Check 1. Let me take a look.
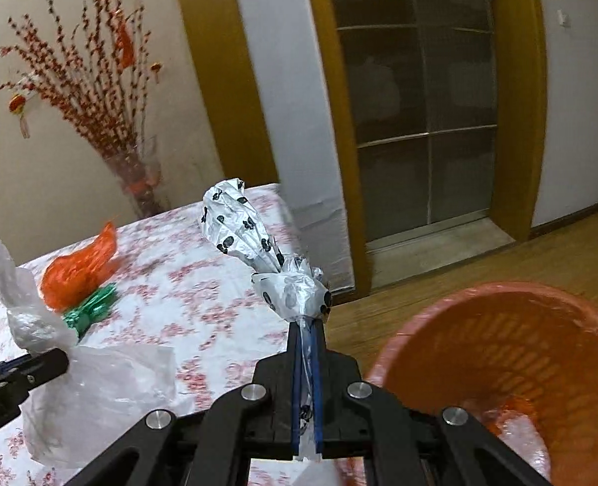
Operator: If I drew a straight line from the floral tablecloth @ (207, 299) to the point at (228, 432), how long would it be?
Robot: Roughly 0.272 meters.
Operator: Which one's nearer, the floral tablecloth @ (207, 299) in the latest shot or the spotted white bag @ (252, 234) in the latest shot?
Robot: The spotted white bag.
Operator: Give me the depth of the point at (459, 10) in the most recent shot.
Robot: Roughly 0.950 meters.
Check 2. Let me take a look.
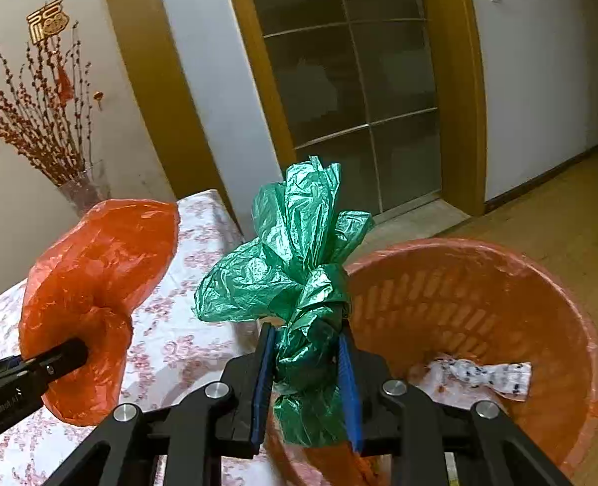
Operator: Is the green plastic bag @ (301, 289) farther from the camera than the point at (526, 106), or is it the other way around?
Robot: The point at (526, 106).
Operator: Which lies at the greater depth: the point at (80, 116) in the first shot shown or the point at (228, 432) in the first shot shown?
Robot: The point at (80, 116) in the first shot shown.
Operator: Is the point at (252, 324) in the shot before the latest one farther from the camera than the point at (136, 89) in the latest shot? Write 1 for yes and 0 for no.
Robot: 0
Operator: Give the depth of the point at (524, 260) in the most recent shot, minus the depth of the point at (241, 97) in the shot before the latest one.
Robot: -0.558 meters.
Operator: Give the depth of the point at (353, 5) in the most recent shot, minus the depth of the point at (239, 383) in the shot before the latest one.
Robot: 0.825 meters.
